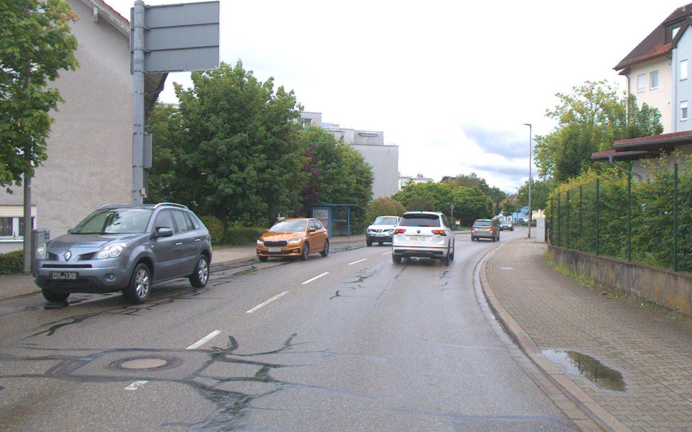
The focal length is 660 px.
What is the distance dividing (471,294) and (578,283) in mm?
3148

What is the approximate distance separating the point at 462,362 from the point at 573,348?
1488mm

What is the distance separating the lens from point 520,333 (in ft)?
27.9

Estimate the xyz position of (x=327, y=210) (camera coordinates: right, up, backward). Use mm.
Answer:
(-1324, 396, -46232)

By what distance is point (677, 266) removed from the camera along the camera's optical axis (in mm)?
10554

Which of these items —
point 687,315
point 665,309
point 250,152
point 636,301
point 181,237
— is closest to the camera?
point 687,315

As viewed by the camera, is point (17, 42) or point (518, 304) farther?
point (17, 42)

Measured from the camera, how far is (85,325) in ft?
29.5

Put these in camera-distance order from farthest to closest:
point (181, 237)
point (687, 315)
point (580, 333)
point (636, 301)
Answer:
point (181, 237)
point (636, 301)
point (687, 315)
point (580, 333)

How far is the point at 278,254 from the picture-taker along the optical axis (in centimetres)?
2272

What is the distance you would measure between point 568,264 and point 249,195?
17.6 meters

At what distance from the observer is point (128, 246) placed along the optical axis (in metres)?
11.2

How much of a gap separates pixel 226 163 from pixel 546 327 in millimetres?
24553

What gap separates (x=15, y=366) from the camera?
6417mm

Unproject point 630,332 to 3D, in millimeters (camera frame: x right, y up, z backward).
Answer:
(3733, -1464, -8629)

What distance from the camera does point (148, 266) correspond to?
11346mm

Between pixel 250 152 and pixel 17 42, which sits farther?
pixel 250 152

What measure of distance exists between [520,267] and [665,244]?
332 inches

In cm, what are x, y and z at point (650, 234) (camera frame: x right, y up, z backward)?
(577, -34, -1249)

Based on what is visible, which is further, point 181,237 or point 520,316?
point 181,237

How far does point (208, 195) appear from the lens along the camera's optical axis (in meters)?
33.1

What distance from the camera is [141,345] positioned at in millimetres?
7473

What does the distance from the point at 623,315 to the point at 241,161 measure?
23.4m
